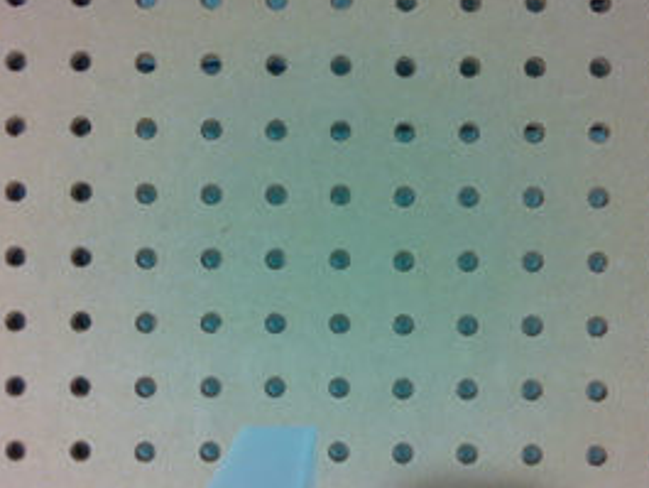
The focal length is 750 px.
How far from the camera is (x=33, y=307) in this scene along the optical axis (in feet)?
0.993

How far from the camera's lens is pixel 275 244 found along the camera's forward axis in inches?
11.75

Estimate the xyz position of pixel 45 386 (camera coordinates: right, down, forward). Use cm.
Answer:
(-11.0, 5.6, 30.2)

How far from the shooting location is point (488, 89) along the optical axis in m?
0.295

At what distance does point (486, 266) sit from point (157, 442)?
5.80 inches

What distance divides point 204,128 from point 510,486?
187 mm

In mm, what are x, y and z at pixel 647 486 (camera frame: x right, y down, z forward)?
(128, 96, 294)

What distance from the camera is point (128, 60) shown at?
30.1 cm

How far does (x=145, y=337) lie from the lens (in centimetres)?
30.0

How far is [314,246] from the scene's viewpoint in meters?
0.298

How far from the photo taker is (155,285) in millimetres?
301

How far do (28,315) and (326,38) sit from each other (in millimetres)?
160

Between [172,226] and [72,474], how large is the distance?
0.346 ft

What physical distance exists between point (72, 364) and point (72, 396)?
13 mm

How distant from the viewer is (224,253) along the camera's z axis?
0.299 meters

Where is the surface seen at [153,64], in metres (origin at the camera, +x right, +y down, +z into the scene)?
(-0.068, -0.072, 0.306)

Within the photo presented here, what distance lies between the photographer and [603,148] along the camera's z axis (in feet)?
0.965

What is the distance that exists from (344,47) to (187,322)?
4.91 inches
